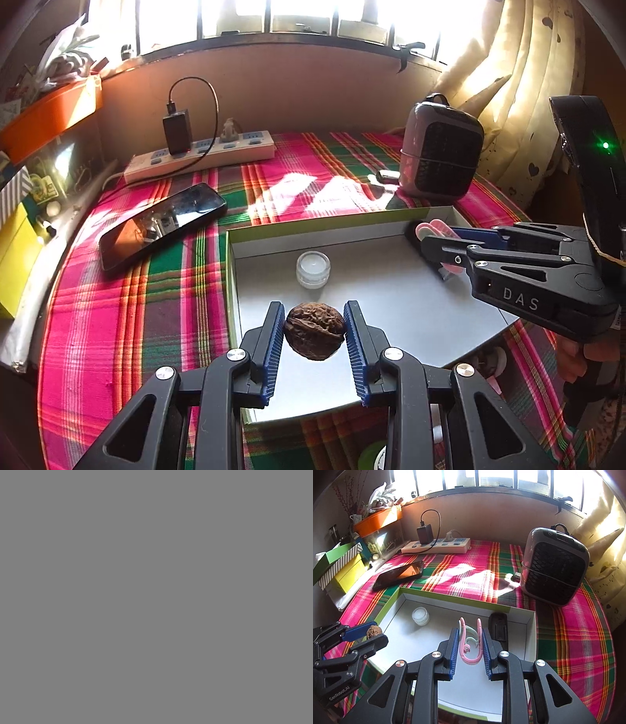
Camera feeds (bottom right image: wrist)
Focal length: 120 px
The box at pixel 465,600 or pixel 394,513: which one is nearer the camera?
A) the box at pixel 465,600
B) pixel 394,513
A)
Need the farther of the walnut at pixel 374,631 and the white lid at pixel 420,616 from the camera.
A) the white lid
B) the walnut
A)
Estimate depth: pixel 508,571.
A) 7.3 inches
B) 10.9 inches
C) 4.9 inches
B)
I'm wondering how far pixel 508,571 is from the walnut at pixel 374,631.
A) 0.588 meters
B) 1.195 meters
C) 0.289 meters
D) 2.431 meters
C)
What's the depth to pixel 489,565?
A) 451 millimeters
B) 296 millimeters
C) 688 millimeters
B)
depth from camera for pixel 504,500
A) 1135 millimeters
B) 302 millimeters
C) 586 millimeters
B)
